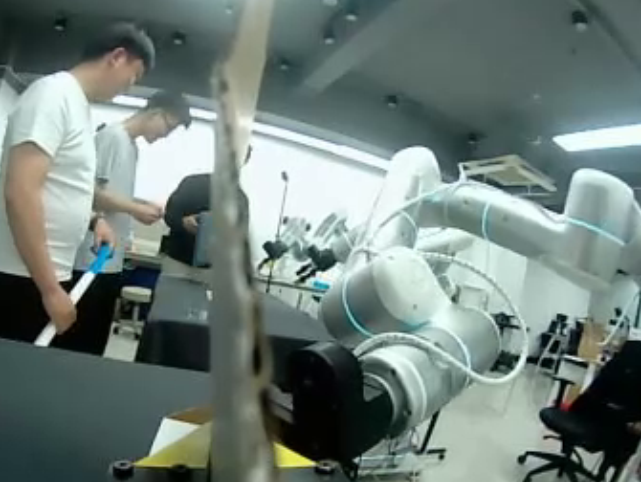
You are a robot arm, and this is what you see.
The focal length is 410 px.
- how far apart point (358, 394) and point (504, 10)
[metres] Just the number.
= 3.57
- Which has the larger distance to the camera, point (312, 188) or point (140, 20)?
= point (312, 188)
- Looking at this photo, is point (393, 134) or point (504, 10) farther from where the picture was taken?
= point (393, 134)
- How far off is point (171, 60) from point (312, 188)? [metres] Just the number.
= 2.37
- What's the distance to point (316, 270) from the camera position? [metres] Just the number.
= 1.62
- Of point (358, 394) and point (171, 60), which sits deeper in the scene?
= point (171, 60)
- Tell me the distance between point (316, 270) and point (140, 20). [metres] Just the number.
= 3.67
